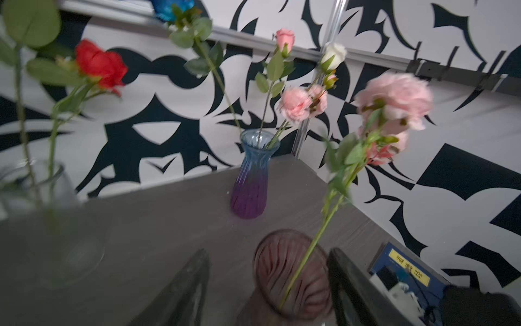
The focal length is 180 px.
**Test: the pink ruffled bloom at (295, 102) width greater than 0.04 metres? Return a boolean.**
True

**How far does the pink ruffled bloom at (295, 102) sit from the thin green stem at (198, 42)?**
About 20.8 centimetres

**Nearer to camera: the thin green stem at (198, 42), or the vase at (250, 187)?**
The thin green stem

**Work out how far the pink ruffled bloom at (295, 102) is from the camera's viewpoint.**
About 37.2 centimetres

